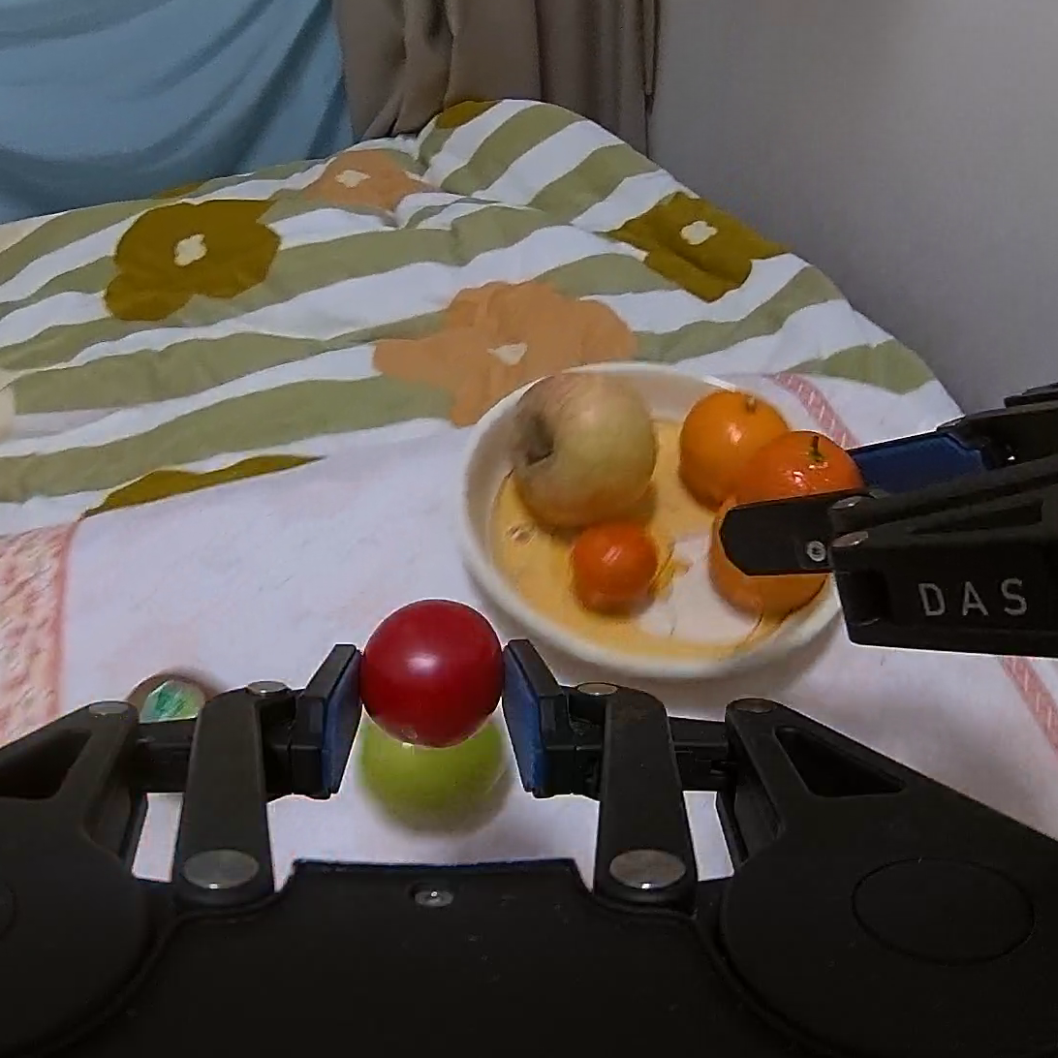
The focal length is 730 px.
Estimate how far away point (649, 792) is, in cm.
7.7
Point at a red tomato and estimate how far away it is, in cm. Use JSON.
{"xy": [432, 670], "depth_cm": 13.9}
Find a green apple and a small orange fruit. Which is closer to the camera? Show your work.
Green apple: at (432, 778), depth: about 23.7 cm
Small orange fruit: at (613, 563), depth: about 30.2 cm
Compare the depths: 23.7 < 30.2
Answer: green apple
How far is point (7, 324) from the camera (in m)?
0.87
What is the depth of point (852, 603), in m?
0.11
